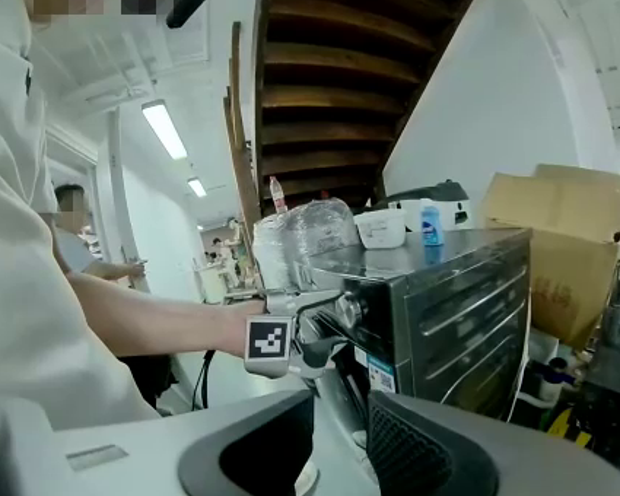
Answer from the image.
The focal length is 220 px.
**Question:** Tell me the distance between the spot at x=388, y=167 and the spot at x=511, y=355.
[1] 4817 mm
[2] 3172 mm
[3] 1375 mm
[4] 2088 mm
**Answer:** 4

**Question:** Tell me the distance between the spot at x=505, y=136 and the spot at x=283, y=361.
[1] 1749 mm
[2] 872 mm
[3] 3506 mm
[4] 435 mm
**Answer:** 1

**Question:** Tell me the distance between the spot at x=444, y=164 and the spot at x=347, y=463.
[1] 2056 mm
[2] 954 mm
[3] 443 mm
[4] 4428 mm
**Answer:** 1

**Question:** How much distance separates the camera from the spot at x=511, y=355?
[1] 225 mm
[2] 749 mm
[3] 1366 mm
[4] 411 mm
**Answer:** 4

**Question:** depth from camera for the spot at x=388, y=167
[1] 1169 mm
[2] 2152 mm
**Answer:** 2

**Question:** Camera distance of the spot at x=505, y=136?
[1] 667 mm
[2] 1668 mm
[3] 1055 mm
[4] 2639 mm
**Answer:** 3

